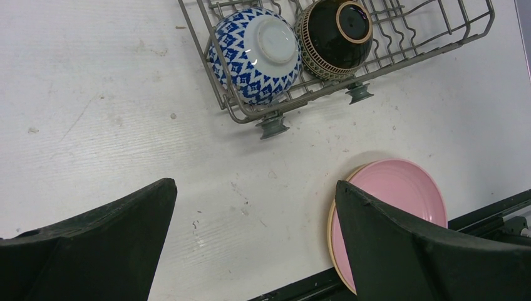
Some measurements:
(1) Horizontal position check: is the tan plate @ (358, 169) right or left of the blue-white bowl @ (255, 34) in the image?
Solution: right
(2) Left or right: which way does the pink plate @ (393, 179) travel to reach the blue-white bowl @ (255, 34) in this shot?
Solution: left
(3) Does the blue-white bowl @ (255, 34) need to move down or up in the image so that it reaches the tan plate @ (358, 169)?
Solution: down
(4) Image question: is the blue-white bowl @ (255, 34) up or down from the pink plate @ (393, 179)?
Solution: up
